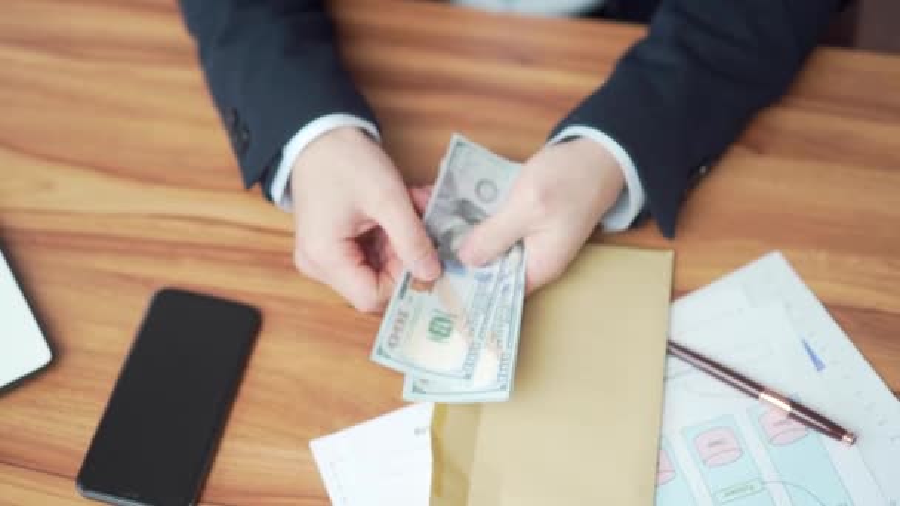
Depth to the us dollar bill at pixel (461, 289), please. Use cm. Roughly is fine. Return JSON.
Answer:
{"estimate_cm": 73}
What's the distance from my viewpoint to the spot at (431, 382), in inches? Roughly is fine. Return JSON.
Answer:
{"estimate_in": 27}
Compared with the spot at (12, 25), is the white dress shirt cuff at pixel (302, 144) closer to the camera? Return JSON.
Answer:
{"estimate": true}
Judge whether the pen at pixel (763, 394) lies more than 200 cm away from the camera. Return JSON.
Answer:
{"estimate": false}
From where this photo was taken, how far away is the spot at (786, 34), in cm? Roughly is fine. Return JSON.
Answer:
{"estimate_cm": 78}
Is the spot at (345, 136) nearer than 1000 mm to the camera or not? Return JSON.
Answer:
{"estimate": true}
